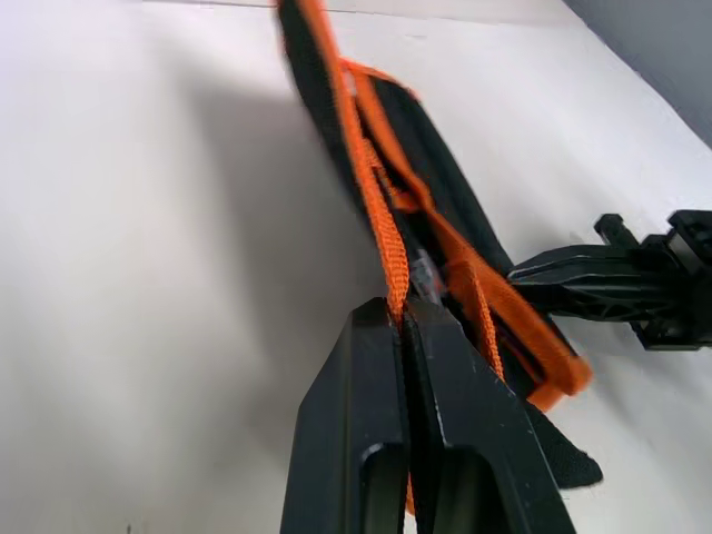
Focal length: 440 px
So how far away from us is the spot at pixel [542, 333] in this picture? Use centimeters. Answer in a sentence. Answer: Seen from the camera, the spot at pixel [542, 333] lies at a depth of 16.6 centimeters.
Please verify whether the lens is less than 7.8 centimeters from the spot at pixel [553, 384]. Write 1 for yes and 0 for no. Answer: 0
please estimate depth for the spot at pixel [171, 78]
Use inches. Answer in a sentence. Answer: The depth of the spot at pixel [171, 78] is 7.3 inches.
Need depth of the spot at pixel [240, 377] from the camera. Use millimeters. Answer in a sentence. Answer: Looking through the camera, the spot at pixel [240, 377] is about 132 millimeters away.
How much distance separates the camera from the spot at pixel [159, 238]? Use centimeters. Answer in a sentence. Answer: In this image, the depth of the spot at pixel [159, 238] is roughly 14.6 centimeters.
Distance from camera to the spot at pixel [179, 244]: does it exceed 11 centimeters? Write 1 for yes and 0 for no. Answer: 1
